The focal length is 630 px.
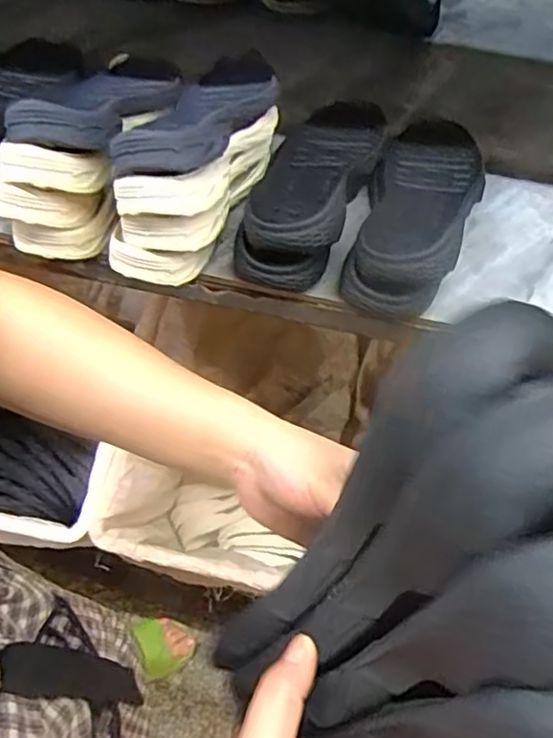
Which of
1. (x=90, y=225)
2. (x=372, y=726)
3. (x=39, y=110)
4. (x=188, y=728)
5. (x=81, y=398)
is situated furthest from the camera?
(x=188, y=728)

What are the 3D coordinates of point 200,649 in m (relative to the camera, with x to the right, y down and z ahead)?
(-0.150, 0.558, 1.264)

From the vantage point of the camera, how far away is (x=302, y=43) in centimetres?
88.3

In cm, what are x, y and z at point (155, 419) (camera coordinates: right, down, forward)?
(-7.5, 3.2, 39.7)

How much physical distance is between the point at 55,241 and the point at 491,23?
2.503 ft

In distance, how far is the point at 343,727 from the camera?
28.7cm

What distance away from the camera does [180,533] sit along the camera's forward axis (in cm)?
123.8

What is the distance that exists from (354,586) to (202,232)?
1.202 ft

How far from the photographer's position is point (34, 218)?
562 millimetres

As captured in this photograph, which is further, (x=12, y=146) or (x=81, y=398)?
(x=12, y=146)

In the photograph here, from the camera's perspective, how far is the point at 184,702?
1223 mm

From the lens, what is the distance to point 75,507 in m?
1.237

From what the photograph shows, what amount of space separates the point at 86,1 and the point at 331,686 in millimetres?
1019

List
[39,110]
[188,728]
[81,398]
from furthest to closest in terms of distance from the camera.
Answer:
[188,728] > [39,110] > [81,398]

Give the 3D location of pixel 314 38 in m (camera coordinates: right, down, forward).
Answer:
(0.054, -0.472, 0.893)

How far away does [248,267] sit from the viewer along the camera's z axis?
1.872 feet

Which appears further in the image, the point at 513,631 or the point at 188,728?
the point at 188,728

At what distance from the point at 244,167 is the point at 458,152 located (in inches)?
9.36

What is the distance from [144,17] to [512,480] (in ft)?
3.141

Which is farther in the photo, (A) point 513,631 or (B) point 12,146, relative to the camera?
(B) point 12,146

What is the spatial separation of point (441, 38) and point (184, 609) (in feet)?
3.810

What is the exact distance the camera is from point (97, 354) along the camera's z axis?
40.0 cm

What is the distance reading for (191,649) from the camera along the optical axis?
4.135ft
